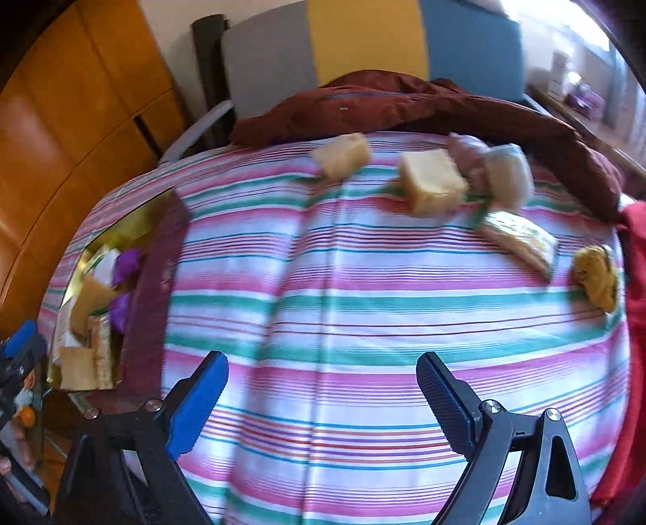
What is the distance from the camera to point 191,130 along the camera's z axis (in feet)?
2.132

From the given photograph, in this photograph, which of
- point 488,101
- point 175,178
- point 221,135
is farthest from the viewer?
point 221,135

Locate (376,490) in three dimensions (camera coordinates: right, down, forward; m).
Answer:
(0.037, 0.142, 0.123)

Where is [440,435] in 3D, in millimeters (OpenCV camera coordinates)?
(83, 108, 136)

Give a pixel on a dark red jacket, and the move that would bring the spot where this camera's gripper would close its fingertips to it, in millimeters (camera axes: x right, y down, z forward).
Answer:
(404, 105), offset (126, -311, 168)

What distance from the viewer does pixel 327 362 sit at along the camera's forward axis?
0.589ft

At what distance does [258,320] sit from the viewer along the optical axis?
0.715 ft

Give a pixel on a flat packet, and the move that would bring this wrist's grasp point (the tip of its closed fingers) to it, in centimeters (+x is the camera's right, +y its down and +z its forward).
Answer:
(521, 238), offset (19.8, -8.1, 5.8)

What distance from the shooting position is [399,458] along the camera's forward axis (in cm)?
13.4

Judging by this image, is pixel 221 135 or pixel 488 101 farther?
pixel 221 135

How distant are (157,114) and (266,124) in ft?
3.649

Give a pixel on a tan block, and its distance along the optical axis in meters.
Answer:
(343, 156), 0.253 meters

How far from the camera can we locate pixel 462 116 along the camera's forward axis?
0.277m

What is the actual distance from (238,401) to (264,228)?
0.593ft

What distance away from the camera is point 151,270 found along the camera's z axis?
21.1cm

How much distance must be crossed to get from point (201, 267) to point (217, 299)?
5.6 centimetres

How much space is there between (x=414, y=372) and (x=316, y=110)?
0.355 metres

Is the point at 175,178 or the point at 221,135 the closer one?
the point at 175,178

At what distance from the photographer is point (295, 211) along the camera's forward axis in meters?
0.282

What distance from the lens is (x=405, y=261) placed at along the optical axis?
0.214 metres
